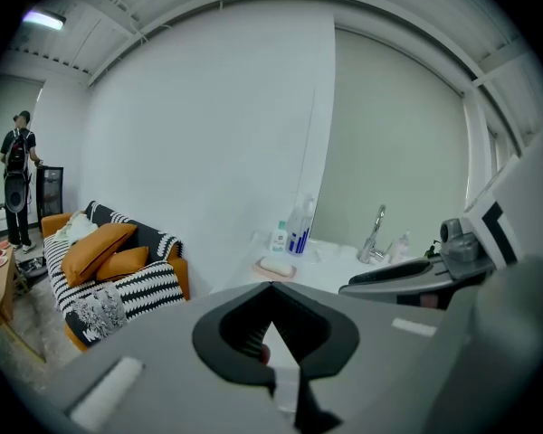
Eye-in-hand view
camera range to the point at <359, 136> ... 654 mm.
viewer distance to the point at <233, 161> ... 598 mm.
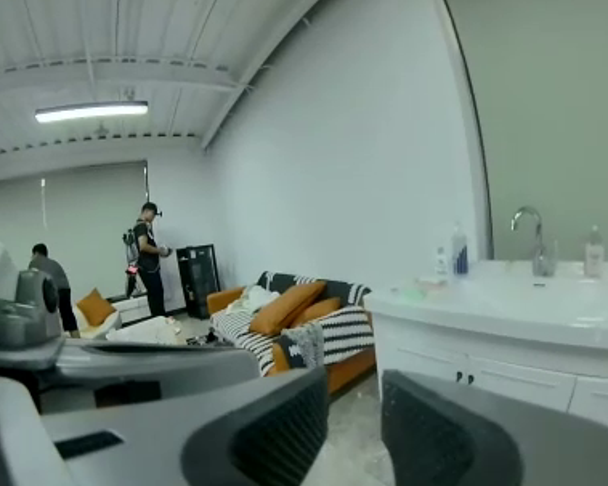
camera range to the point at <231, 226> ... 3491 mm.
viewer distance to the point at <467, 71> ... 896 mm.
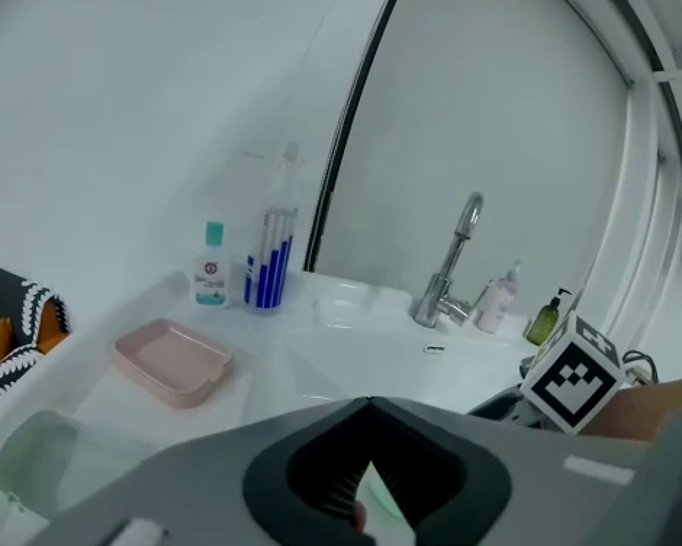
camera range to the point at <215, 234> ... 291 mm.
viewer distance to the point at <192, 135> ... 332 mm.
